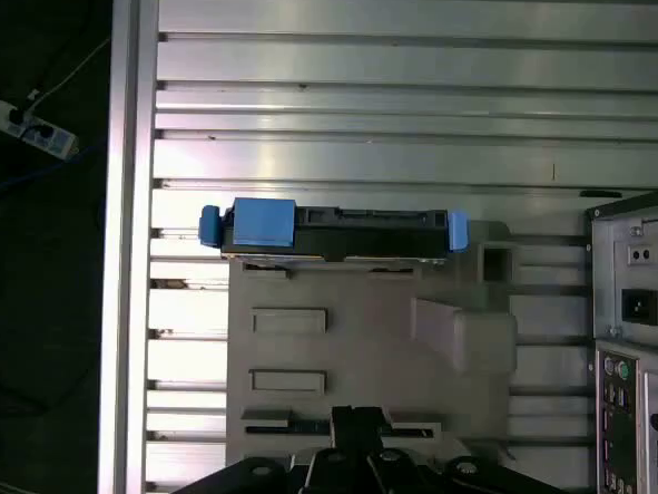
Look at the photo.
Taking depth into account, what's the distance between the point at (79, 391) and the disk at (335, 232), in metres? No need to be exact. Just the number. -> 1.23
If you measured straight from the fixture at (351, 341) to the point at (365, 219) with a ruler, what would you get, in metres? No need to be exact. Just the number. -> 0.16
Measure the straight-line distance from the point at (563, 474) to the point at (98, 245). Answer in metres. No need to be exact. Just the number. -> 1.17
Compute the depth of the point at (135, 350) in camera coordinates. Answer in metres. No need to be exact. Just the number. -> 0.34
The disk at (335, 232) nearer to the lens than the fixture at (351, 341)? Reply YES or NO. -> YES.
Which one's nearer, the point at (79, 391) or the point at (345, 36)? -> point at (345, 36)
